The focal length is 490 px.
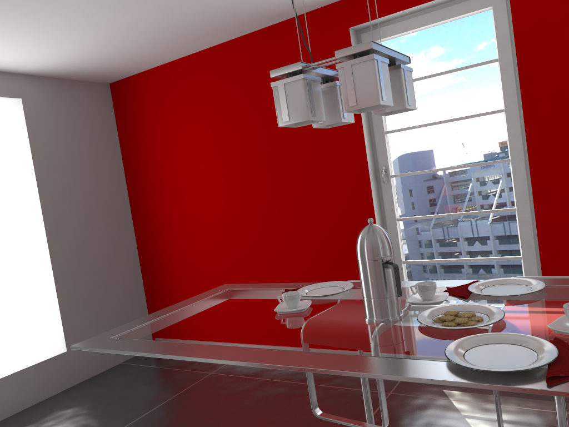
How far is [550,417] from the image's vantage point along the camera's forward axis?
2579 millimetres

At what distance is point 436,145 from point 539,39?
0.85 meters

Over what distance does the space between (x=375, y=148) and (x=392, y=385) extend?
1.62 meters

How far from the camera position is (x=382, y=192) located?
355cm

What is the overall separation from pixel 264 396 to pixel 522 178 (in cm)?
219

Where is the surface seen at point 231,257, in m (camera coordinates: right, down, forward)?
(-0.45, 0.37, 4.20)

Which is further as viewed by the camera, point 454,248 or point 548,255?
point 454,248

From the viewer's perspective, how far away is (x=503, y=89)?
9.92 feet

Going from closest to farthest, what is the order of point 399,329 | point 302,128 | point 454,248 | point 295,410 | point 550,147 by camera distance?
1. point 399,329
2. point 550,147
3. point 295,410
4. point 454,248
5. point 302,128

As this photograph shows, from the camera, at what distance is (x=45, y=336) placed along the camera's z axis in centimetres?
424

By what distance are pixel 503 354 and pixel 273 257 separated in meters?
3.00

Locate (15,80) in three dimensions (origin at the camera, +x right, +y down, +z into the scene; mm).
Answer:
(-2154, -1061, 3943)

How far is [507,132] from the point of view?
3.04 metres

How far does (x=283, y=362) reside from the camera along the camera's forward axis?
1.17 metres

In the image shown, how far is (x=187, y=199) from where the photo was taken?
4.38 metres

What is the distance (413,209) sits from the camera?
3.44 metres

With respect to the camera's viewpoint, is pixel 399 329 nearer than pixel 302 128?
Yes

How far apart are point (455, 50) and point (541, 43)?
52 cm

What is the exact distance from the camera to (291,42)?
3628 mm

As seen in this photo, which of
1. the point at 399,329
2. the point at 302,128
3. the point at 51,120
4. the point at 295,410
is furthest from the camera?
the point at 51,120

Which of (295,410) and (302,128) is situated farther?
(302,128)

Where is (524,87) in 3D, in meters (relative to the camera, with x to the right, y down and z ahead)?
(1.40, -0.73, 2.86)

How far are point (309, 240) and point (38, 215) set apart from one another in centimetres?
225
